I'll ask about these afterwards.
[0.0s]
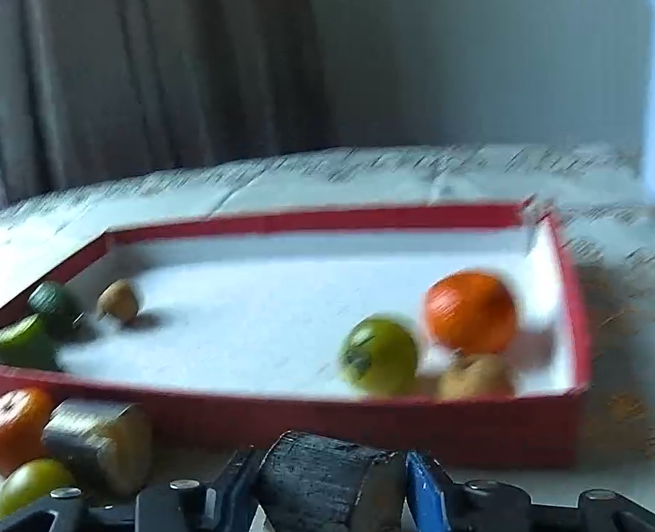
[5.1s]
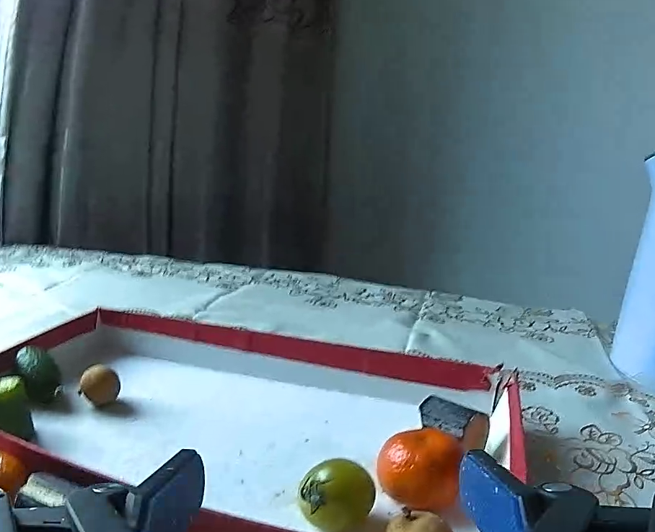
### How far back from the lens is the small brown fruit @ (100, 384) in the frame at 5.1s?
30.6 centimetres

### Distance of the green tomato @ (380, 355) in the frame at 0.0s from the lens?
20.4 centimetres

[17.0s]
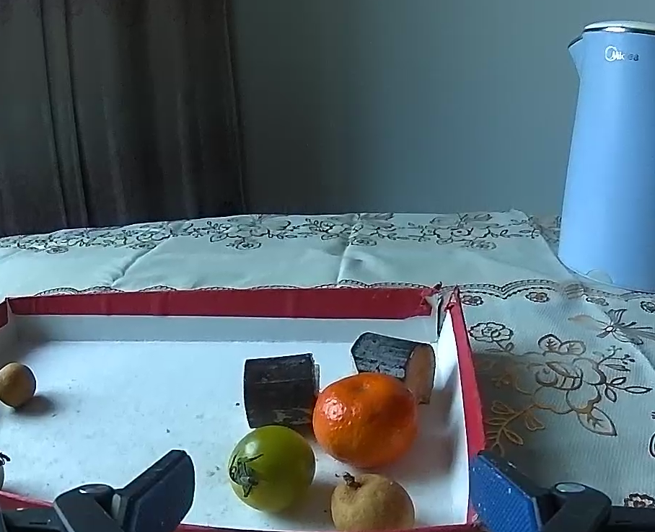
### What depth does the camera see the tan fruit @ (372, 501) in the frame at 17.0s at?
16.9 centimetres

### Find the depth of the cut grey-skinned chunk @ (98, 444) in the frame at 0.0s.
17.3 centimetres

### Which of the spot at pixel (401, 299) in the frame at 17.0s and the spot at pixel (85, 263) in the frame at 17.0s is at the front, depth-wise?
the spot at pixel (401, 299) in the frame at 17.0s

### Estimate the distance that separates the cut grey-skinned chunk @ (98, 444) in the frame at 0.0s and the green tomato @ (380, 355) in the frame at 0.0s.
11.0 centimetres

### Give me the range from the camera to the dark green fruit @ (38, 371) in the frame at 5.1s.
30.2 centimetres

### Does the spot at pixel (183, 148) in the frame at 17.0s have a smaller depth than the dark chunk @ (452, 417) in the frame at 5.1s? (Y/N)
N

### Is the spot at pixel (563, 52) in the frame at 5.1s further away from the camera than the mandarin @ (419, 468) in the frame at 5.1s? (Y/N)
Y

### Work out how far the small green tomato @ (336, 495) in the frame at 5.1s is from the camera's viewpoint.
20.9 centimetres

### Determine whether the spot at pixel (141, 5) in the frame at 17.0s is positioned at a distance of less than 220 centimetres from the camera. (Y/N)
Y

